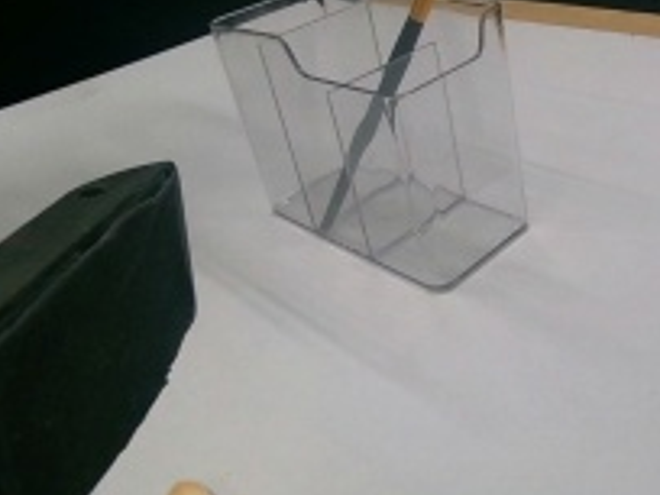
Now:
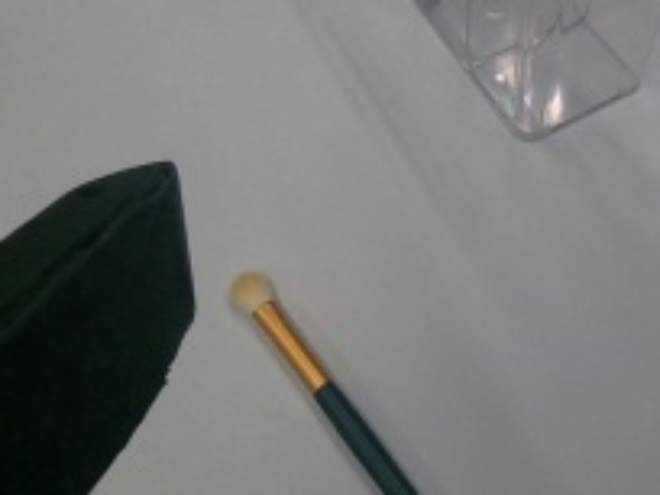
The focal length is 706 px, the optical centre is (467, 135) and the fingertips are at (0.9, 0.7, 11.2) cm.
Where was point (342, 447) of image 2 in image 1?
out of view
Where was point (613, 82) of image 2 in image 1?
[504, 229]
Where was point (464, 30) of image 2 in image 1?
[361, 235]
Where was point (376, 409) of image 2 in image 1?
out of view
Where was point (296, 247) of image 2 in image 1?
[231, 448]
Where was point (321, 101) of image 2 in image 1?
[237, 328]
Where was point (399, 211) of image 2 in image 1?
[335, 386]
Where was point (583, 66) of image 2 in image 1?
[475, 227]
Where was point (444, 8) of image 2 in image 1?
[339, 227]
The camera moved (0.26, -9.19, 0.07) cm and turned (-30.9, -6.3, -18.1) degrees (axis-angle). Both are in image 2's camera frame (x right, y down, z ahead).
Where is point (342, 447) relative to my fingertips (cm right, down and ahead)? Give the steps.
Match in image 1: out of view, so can't triangulate
Depth by eye: about 21.1 cm
Right of the camera = (x - centre x) * depth / focal length = (342 - 467) * 21.1 / 706 = -3.7 cm
Down from the camera = (y - centre y) * depth / focal length = (447 - 135) * 21.1 / 706 = 9.3 cm
Offset = (right, down, depth) - fingertips = (-3.7, 9.3, 21.1) - (0.9, 0.7, 11.2) = (-4.6, 8.6, 9.9) cm
If I closed now, would that point be between the fingertips? no
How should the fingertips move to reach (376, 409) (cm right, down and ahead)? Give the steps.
Match in image 1: out of view, so can't triangulate
Depth by eye: about 21.7 cm
Right of the camera = (x - centre x) * depth / focal length = (376 - 467) * 21.7 / 706 = -2.8 cm
Down from the camera = (y - centre y) * depth / focal length = (409 - 135) * 21.7 / 706 = 8.4 cm
Offset = (right, down, depth) - fingertips = (-2.8, 8.4, 21.7) - (0.9, 0.7, 11.2) = (-3.7, 7.7, 10.5) cm
If I closed now, would that point be between the fingertips? no
